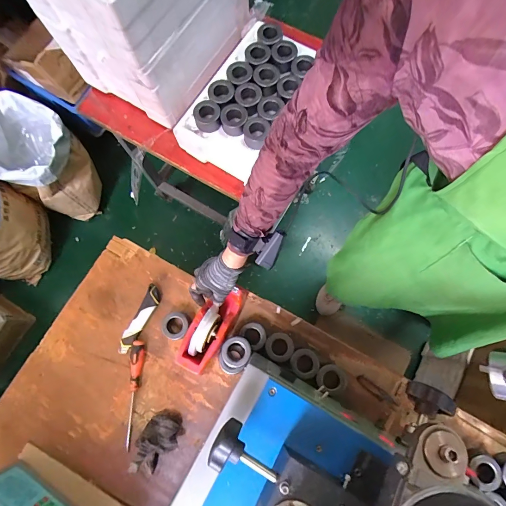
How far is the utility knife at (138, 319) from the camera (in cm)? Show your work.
Opposite edges: (158, 287), (121, 353)
Physical size across the view ≈ 17.7 cm
Apparent size = √((158 - 121)² + (353 - 287)²) = 76 px
Focal length ≈ 310 px
Distance = focal length · physical size / apparent size = 310 · 17.7 / 76 = 72.2 cm
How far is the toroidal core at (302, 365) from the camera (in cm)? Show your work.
Opposite edges: (304, 348), (304, 379)
Physical size across the view ≈ 6.9 cm
Apparent size = 379 - 348 = 31 px
Distance = focal length · physical size / apparent size = 310 · 6.9 / 31 = 69.0 cm
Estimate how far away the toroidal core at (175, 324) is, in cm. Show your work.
Opposite edges: (175, 311), (175, 340)
Physical size across the view ≈ 6.5 cm
Apparent size = 340 - 311 = 29 px
Distance = focal length · physical size / apparent size = 310 · 6.5 / 29 = 69.5 cm
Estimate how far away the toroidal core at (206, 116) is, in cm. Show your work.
Opposite edges: (208, 99), (208, 133)
Physical size across the view ≈ 7.8 cm
Apparent size = 133 - 99 = 34 px
Distance = focal length · physical size / apparent size = 310 · 7.8 / 34 = 71.1 cm
